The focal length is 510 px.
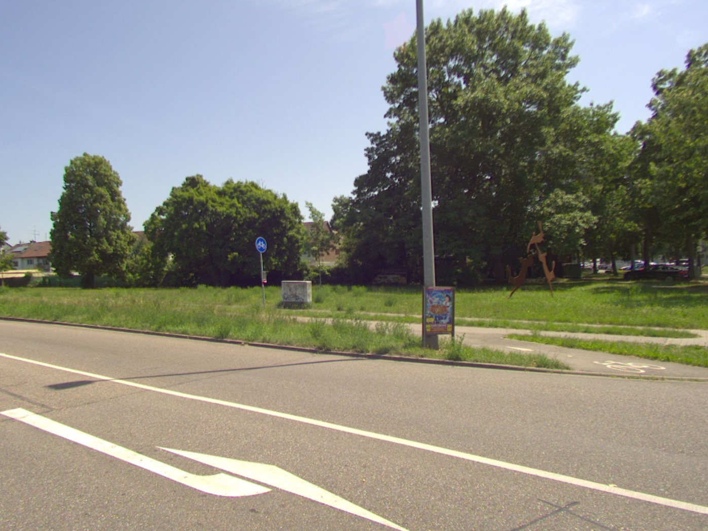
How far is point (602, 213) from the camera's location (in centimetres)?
4017

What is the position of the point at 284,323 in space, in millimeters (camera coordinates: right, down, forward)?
(-1892, 1533, 13645)

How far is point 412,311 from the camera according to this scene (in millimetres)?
19153

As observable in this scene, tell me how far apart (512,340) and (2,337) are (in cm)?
1294

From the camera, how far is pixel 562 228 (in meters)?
34.9

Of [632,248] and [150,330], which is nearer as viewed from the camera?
[150,330]

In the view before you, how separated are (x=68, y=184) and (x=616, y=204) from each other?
52.4 m

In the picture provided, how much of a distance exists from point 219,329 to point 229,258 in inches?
1262

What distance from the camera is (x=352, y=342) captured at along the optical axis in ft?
34.9

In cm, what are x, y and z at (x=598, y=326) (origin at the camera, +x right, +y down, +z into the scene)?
(681, 166, 1523)

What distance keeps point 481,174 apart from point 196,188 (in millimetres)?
28930

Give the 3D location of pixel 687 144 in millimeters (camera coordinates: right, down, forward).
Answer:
(12948, -4600, 21645)

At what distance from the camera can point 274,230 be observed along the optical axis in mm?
45330

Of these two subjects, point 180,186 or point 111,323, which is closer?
point 111,323

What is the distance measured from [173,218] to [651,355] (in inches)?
1589

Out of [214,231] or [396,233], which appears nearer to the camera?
[396,233]

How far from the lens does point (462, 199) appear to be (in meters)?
35.3

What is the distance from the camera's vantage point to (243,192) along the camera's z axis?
45.3 meters

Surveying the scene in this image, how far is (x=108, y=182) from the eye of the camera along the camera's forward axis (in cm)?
5476

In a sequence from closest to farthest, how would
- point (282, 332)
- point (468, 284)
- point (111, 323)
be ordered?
point (282, 332) → point (111, 323) → point (468, 284)

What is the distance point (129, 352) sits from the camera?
10.2 m

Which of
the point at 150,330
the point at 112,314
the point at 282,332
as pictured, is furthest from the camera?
the point at 112,314

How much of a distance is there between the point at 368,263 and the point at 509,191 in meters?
16.6
